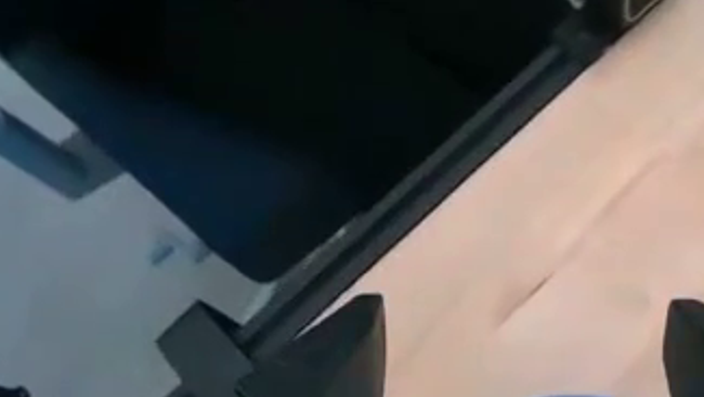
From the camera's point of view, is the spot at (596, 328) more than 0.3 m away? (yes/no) No
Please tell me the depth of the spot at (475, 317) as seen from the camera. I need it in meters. In this image, the depth of the spot at (475, 317) is roughly 0.272 m.
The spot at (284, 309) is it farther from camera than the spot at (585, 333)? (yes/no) Yes
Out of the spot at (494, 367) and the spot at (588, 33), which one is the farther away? Of the spot at (494, 367) and the spot at (588, 33), the one farther from the camera is the spot at (588, 33).
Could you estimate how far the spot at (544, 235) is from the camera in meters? The camera sees the spot at (544, 235) at a depth of 0.277 m.
